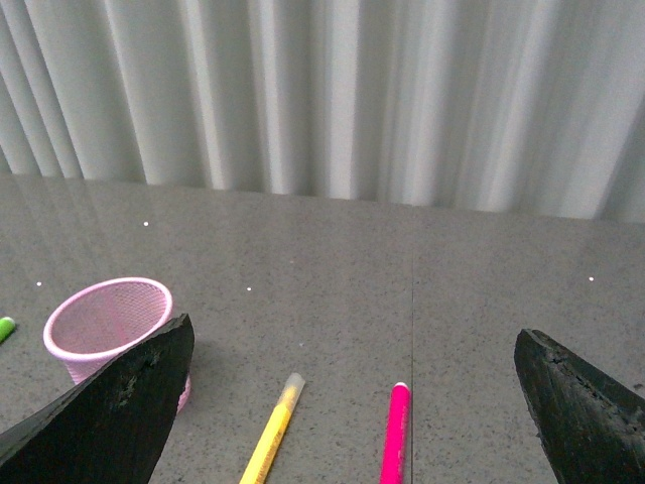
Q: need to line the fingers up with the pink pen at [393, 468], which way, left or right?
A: Right.
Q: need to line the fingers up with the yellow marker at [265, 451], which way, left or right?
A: Left.
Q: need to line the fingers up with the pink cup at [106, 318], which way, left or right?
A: Left.
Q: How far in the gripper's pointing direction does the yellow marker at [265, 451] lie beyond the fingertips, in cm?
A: 10.5 cm.
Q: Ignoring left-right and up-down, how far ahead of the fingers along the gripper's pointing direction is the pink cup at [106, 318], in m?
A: 0.184 m.
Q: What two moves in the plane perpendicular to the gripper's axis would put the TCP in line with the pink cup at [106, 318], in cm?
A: Left 19.0 cm / down 15.0 cm.
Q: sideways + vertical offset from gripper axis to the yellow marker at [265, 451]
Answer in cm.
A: Left 5.1 cm / down 21.1 cm.
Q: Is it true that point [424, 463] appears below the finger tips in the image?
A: Yes.
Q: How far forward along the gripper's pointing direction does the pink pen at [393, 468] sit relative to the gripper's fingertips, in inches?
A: 3.7 in.
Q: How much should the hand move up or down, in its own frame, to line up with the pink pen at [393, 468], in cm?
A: Down 21.5 cm.
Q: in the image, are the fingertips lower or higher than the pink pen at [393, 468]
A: Higher.
